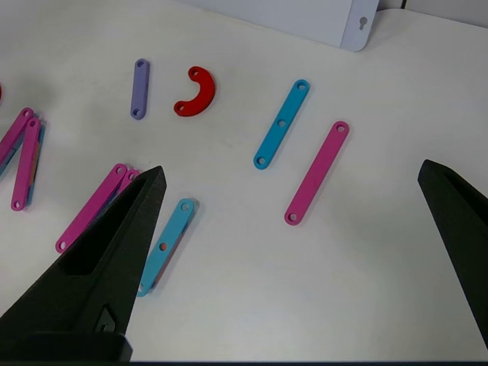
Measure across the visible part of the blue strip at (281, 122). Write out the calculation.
Real size ≈ 12.2 cm
Endpoints: (257, 168), (305, 80)
Apparent size = √((305 − 257)² + (168 − 80)²) = 100 px
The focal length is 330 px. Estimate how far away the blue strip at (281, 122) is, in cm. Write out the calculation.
Distance from the camera = focal length × real size / apparent size = 330 × 12.2 / 100 = 40.3 cm
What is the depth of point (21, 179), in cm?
43.5
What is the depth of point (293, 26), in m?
0.412
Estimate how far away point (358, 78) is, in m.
0.387
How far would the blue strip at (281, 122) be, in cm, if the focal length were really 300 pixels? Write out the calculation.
Distance from the camera = focal length × real size / apparent size = 300 × 12.2 / 100 = 36.6 cm
